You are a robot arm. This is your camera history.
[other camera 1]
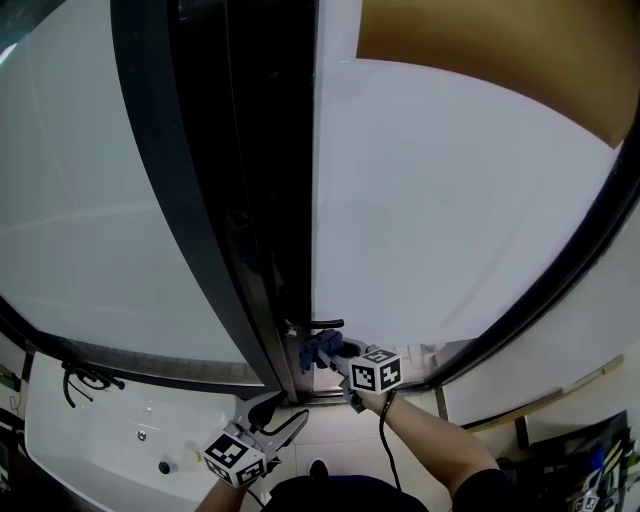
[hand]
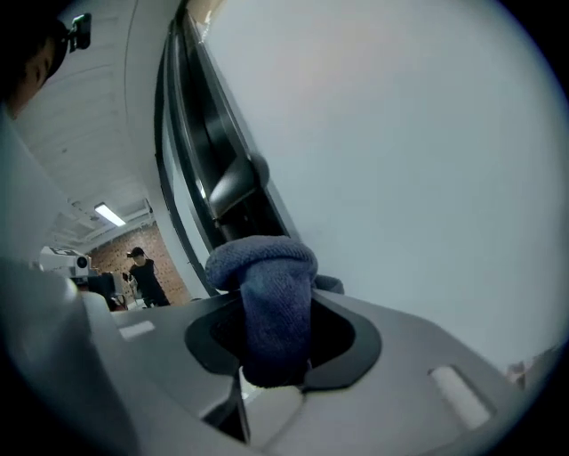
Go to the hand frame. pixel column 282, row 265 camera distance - 68 millimetres.
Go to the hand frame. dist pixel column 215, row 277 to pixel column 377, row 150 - 136 millimetres.
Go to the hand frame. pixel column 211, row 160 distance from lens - 185 millimetres.
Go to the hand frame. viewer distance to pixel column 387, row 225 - 89 millimetres.
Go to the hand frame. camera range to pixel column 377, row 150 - 75 millimetres.
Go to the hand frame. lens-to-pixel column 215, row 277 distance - 75 millimetres.
